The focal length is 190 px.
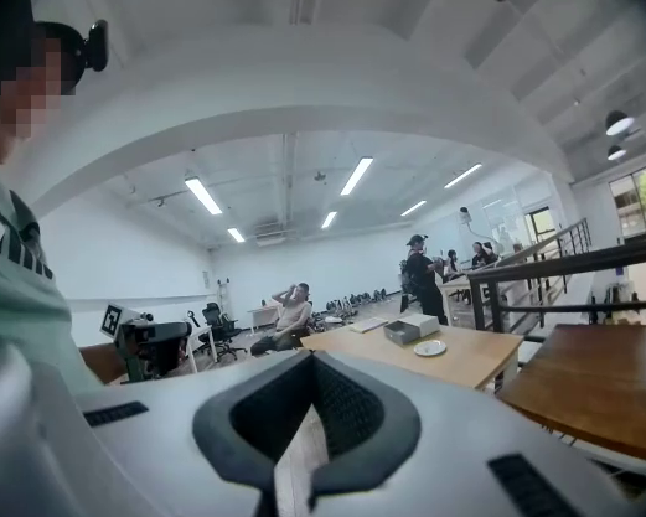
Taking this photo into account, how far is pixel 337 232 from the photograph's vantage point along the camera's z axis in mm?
6142

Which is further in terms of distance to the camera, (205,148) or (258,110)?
(205,148)

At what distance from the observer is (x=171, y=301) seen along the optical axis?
3282mm

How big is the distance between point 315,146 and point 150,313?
169.22 inches

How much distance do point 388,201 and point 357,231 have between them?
1661 millimetres

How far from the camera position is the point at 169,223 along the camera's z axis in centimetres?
348.6

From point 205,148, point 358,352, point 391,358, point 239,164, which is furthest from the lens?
point 239,164

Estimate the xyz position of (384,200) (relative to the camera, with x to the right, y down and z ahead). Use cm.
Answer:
(223.1, -209.2, 640.6)

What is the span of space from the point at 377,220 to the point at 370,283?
2214 millimetres

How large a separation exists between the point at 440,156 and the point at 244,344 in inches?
281.86

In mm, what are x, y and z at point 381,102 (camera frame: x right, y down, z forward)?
(399, -1048, 1018)

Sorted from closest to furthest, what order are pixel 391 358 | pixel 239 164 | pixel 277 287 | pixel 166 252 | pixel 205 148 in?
pixel 391 358 → pixel 205 148 → pixel 239 164 → pixel 166 252 → pixel 277 287

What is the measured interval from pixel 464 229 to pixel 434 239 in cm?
112.4

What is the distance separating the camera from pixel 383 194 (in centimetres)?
611.7

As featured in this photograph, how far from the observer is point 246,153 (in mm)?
2666

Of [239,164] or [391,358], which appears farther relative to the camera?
[239,164]

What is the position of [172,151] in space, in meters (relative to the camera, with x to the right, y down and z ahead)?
(-0.945, -0.685, 0.891)

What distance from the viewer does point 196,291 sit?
4482 mm

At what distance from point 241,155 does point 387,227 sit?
5255 millimetres

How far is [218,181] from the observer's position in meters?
3.106

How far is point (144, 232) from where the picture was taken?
2632mm

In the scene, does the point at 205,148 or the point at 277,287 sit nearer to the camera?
the point at 205,148

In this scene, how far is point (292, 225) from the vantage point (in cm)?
598.3
